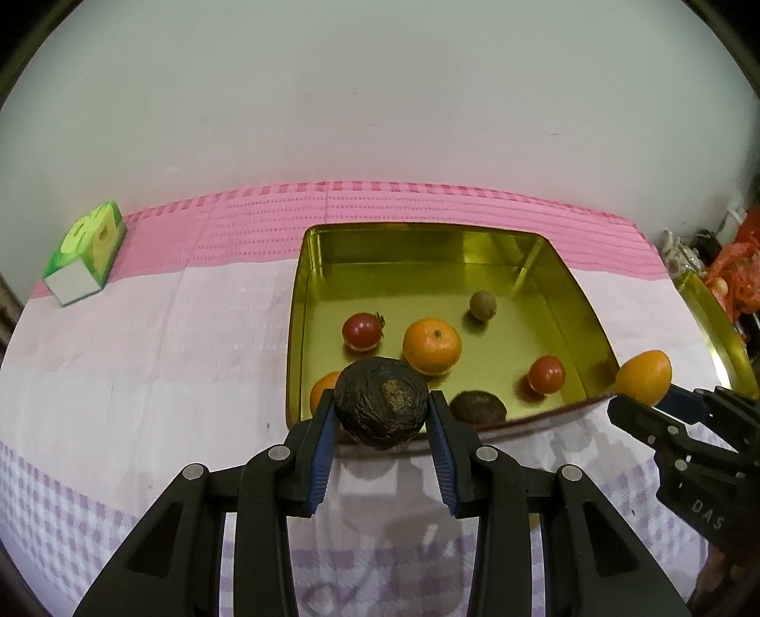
### 4.8cm of clearance, enough for the dark wrinkled fruit at pixel (x=381, y=395)? True or false?
True.

### What is the distance between the cherry tomato at pixel (x=362, y=328) and the dark wrinkled fruit at pixel (x=381, y=395), measured point to point?
10.3cm.

### What is the distance between the camera and the dark wrinkled fruit at pixel (x=381, y=395)?
10.5cm.

